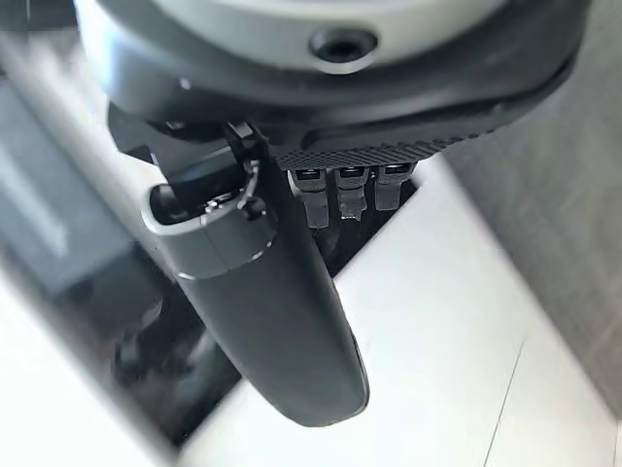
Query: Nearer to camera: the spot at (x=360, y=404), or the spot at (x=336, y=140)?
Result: spot at (x=336, y=140)
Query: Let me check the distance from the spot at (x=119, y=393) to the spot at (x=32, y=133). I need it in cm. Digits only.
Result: 25.2
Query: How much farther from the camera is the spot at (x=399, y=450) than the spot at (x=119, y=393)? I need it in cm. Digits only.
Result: 13.4
